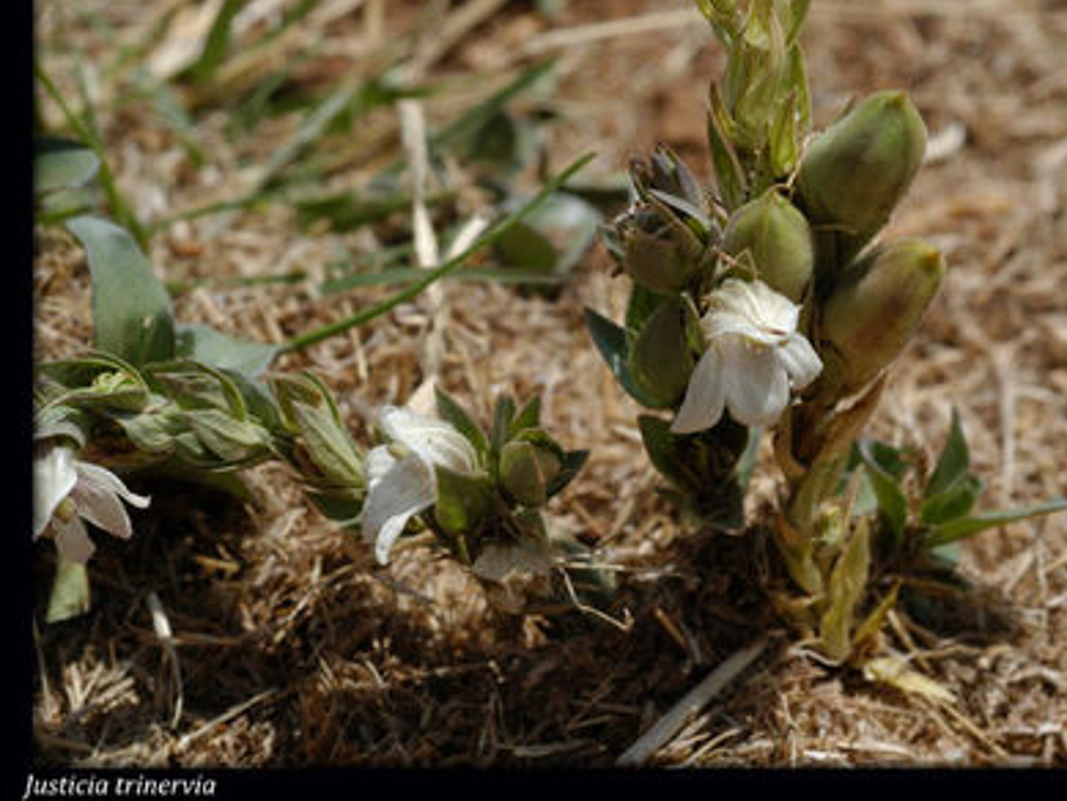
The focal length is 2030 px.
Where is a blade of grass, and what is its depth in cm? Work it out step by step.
Location: (437, 270)
Edges: (283, 349), (593, 157)
Span in the image = √((593 - 283)² + (349 - 157)²) = 365 px
Actual span ≈ 4.2 cm
Distance = focal length · actual span / span in the image = 2030 · 4.2 / 365 = 23.4 cm
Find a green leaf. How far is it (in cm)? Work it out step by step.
Location: (426, 270)
Edges: (319, 289), (560, 278)
Span in the image = √((560 - 319)² + (289 - 278)²) = 241 px
Actual span ≈ 2.9 cm
Distance = focal length · actual span / span in the image = 2030 · 2.9 / 241 = 24.4 cm
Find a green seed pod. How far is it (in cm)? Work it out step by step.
Location: (862, 171)
Edges: (821, 250), (901, 91)
Span in the image = √((901 - 821)² + (250 - 91)²) = 178 px
Actual span ≈ 1.7 cm
Distance = focal length · actual span / span in the image = 2030 · 1.7 / 178 = 19.4 cm
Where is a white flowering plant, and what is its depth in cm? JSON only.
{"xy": [785, 305], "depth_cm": 19.0}
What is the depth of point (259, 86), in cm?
30.3
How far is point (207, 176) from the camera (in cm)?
28.7
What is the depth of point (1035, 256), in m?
0.292
